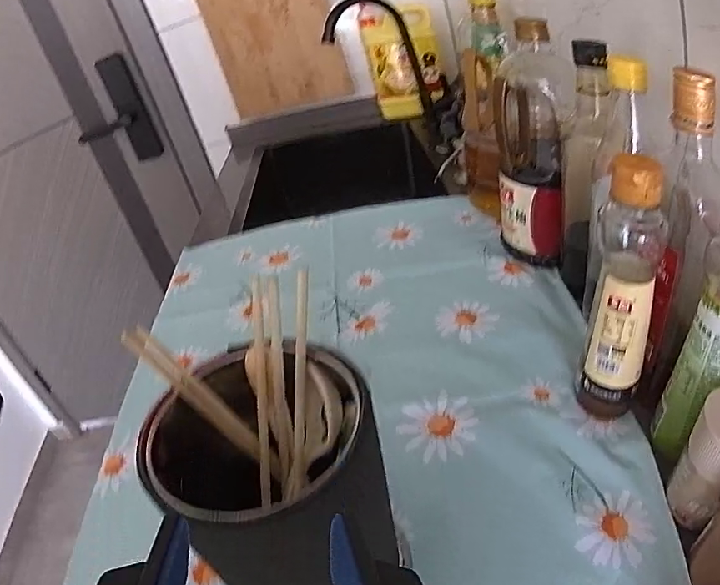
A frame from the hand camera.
1. Need depth of the spot at pixel (269, 281) from the camera. I need it in centimetres. Just the number.
58.2
2. camera distance: the spot at pixel (57, 270) less than the spot at pixel (350, 65)? Yes or no?
no
3. Depth to the spot at pixel (602, 251), please. I need it in centimetres. Just the number.
31.9
4. From this vantage point, how far off is the spot at pixel (78, 437)? I need it in centimetres. Just the number.
167.2
5. Could you estimate how far the spot at pixel (692, 332) is from the camera? I need it in centimetres. Just the number.
28.7
6. Does the spot at pixel (9, 167) sit beyond the 46 centimetres mark from the camera? Yes or no?
yes
7. how far is the spot at pixel (269, 281) from the spot at pixel (57, 270) in real life
I need it in centimetres. Just the number.
103.6
8. Tell me how far it is between the spot at pixel (602, 251) and the spot at pixel (692, 332). I need it in centimetres. Just the number.
8.1
